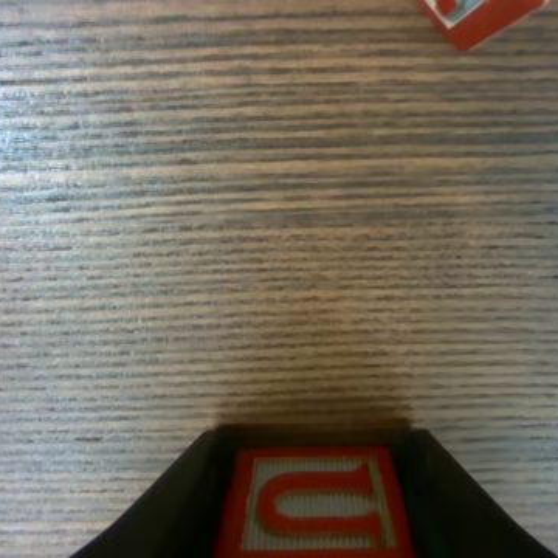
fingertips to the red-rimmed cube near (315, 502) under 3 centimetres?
Yes.
